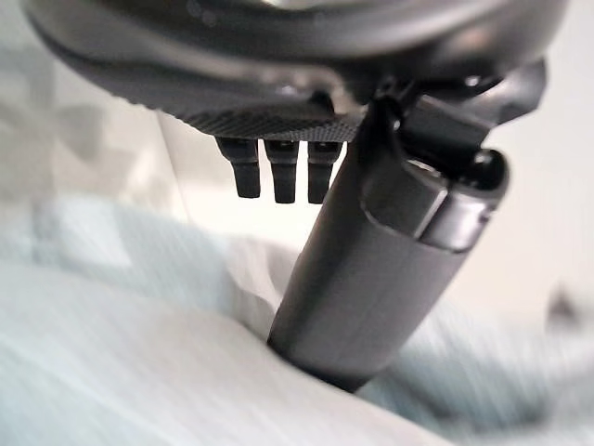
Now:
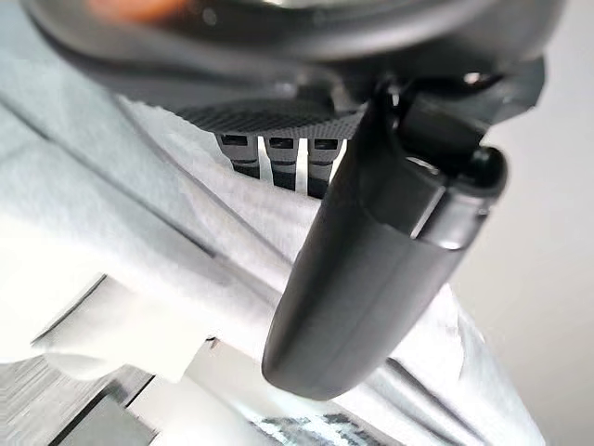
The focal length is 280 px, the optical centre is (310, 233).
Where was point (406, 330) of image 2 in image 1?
on the gripper
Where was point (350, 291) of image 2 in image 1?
on the gripper
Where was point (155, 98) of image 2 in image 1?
on the gripper
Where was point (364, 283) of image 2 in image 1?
on the gripper
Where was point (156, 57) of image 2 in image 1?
on the gripper
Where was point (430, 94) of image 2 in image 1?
on the gripper
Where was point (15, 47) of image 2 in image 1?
out of view
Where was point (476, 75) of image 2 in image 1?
on the gripper
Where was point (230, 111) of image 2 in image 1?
on the gripper
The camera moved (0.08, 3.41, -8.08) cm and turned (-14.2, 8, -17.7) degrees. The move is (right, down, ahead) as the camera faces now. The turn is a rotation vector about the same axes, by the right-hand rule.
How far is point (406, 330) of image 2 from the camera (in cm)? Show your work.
Match in image 1: it moves with the camera, so can't triangulate
Depth by eye: about 7.5 cm
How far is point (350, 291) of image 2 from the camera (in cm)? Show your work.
Match in image 1: it moves with the camera, so can't triangulate
Depth by eye: about 6.9 cm
